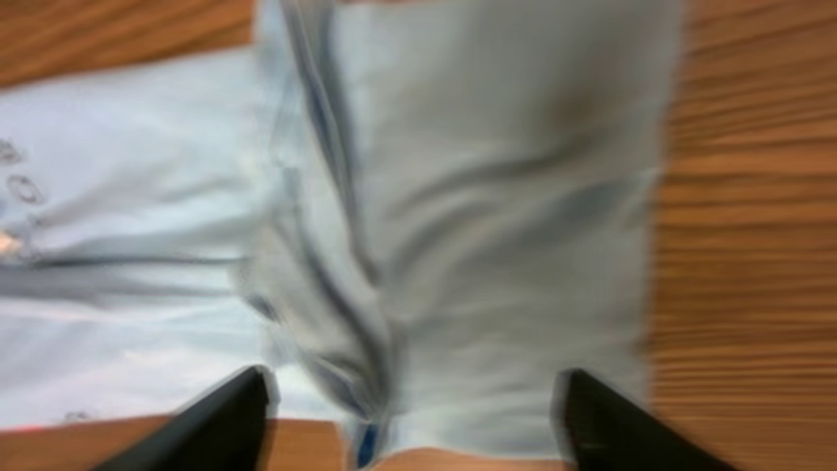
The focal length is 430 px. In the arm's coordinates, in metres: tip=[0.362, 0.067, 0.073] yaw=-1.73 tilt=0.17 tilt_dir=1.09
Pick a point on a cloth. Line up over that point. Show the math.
Cloth: pixel (446, 272)
Going straight down, the gripper lands at: (447, 248)
Error right in the image ≈ 0.000 m
Error up in the image ≈ -0.011 m
Image right, in the arm's axes = (cos(yaw), sin(yaw)) = (cos(-1.73), sin(-1.73)) = (-0.159, -0.987)
Image up, in the arm's axes = (-sin(yaw), cos(yaw)) = (0.987, -0.159)
Move = error right * image right + error up * image up = 0.000 * (-0.159, -0.987) + (-0.011) * (0.987, -0.159) = (-0.011, 0.002) m
Goal = tip + move = (0.362, 0.067) + (-0.011, 0.002) = (0.351, 0.069) m
Length of the move = sqrt((-0.011)^2 + 0.002^2) = 0.011 m
Already lined up (within 0.02 m)? 0.011 < 0.02, so yes
